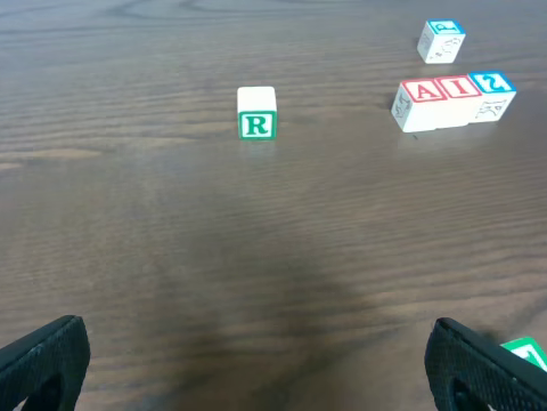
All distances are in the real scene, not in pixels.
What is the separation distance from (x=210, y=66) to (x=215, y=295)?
0.804 feet

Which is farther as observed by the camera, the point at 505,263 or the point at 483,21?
the point at 483,21

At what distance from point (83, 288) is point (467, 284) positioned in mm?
235

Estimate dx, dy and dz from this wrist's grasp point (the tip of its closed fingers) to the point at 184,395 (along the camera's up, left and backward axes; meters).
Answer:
(-0.064, 0.040, -0.092)

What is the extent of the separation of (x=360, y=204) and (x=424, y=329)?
92 millimetres

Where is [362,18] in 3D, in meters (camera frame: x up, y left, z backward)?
(0.219, -0.104, -0.438)

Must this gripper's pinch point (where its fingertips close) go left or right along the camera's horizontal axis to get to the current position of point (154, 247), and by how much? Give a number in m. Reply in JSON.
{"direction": "left", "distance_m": 0.072}

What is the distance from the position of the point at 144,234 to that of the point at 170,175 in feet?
0.179

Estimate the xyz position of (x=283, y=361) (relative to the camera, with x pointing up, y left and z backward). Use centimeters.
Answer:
(-8.4, -0.5, -20.0)

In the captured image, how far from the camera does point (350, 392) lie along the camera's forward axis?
192mm

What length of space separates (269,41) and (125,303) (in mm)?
311

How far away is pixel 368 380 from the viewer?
0.195 meters

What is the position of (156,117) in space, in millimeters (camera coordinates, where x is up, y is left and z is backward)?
(77, 103, -319)

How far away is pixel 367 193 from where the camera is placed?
0.897ft

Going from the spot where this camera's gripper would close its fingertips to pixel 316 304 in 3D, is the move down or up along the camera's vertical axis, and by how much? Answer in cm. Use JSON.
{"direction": "down", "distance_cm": 2.4}

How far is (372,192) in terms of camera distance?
274 millimetres

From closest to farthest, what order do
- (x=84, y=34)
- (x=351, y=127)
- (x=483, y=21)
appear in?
(x=351, y=127), (x=84, y=34), (x=483, y=21)

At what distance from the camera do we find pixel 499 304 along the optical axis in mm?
224

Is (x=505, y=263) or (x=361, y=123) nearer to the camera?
(x=505, y=263)

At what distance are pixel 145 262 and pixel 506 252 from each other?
234 millimetres

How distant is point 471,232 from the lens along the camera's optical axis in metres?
0.255

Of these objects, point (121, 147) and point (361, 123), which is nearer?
point (121, 147)

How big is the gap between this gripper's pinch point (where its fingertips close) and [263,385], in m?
0.113

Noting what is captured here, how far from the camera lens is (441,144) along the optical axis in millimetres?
307

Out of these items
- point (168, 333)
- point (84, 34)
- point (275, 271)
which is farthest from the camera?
point (84, 34)

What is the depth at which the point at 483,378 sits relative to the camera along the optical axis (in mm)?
75

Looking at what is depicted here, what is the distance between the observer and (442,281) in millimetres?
232
